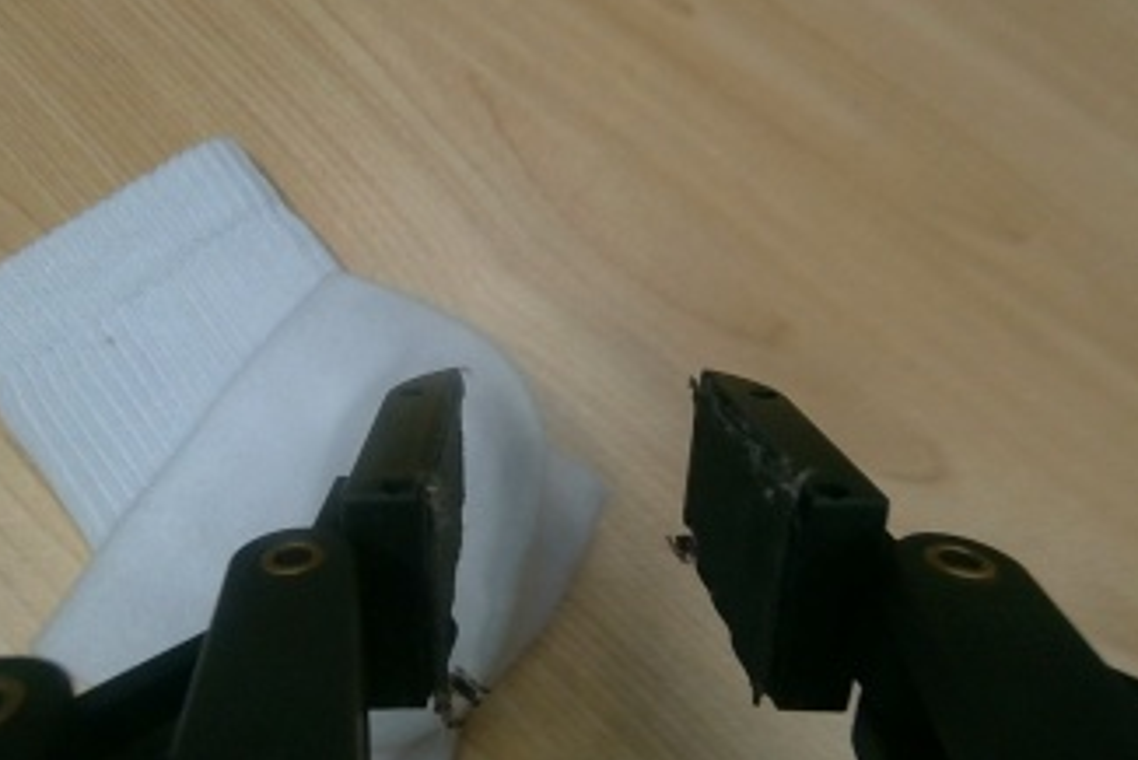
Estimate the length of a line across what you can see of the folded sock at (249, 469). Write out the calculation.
Actual size ≈ 8.8 cm
Endpoints: (81, 575), (473, 329)
Size in the image = sqrt((473 - 81)^2 + (575 - 329)^2) = 463 px
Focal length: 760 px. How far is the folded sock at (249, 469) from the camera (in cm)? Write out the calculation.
Depth = focal length * actual size / size in the image = 760 * 8.8 / 463 = 14.4 cm
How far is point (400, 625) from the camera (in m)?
0.074
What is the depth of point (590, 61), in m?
0.193
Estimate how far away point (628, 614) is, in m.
0.144
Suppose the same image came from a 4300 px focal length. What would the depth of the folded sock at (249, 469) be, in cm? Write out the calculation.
Depth = focal length * actual size / size in the image = 4300 * 8.8 / 463 = 81.7 cm
